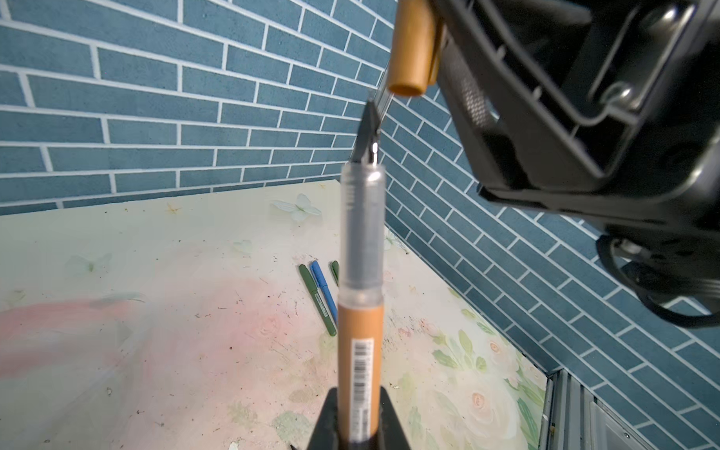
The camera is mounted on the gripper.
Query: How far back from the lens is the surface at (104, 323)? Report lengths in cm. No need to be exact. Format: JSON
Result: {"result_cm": 29}
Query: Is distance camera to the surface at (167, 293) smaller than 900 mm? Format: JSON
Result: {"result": true}
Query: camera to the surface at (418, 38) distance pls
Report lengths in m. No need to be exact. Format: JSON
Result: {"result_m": 0.08}
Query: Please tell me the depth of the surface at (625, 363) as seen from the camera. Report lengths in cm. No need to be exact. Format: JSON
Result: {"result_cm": 53}
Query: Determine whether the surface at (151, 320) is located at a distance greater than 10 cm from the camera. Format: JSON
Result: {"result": true}
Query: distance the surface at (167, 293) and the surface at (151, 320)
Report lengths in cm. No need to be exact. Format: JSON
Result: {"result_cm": 4}
